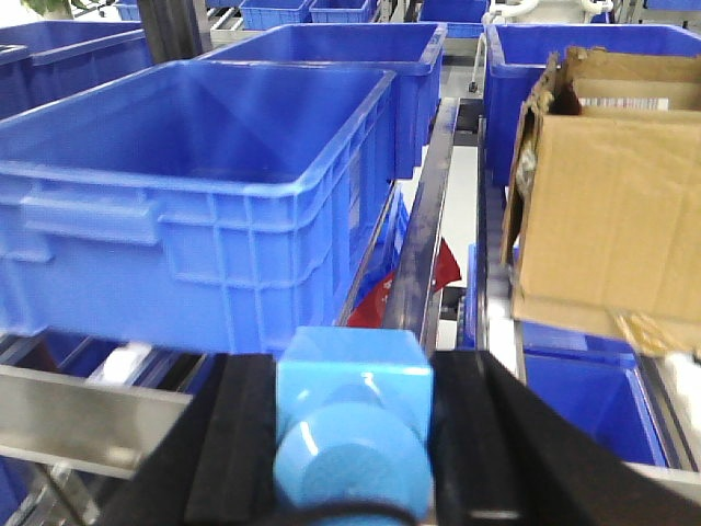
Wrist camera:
- Is the torn cardboard box located at <604, 209> more in the foreground than the block located at <353, 395>? Yes or no?
- no
- Along the viewing direction, how far away is the surface at <359, 402>? Use a full sentence.
- The depth of the surface at <359, 402> is 10.0 cm.
- i need the depth for the surface at <337, 378>
Use a full sentence.
- The distance from the camera to the surface at <337, 378> is 10.2 cm.
